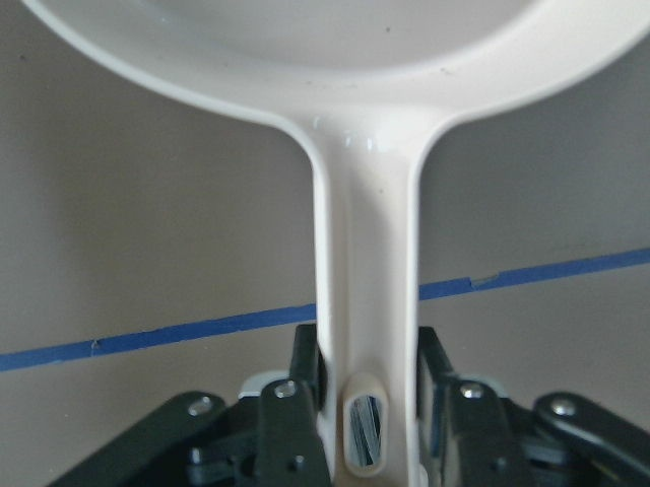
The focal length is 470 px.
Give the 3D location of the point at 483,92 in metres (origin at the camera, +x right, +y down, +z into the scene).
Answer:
(0.052, -0.050, 0.157)

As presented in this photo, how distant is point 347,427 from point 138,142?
5.51 inches

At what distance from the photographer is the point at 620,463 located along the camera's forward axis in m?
0.088

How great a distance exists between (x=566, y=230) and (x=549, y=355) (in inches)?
3.00

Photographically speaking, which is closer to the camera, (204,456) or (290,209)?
(204,456)

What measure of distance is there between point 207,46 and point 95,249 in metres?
0.102

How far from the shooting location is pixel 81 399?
230 mm

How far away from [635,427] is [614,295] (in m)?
0.200

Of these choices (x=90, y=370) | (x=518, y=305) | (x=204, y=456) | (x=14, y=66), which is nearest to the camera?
(x=204, y=456)

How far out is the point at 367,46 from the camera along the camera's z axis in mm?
179

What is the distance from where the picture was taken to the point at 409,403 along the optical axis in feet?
0.452

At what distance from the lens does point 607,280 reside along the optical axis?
0.262 meters

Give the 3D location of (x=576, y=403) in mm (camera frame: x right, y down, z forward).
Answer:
(53, 34, 100)

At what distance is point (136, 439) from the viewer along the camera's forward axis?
9.0 centimetres

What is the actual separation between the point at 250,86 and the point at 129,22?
0.043 m

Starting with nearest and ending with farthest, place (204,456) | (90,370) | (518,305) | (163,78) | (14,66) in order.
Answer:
(204,456) → (163,78) → (14,66) → (90,370) → (518,305)

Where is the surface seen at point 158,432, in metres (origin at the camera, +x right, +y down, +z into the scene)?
(-0.033, 0.037, 0.092)

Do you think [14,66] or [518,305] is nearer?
[14,66]

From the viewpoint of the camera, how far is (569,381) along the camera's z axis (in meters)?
0.281

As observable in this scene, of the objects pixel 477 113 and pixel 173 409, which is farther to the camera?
pixel 477 113

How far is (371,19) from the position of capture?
0.178m

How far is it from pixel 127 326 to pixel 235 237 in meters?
0.067

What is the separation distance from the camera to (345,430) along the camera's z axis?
0.143m
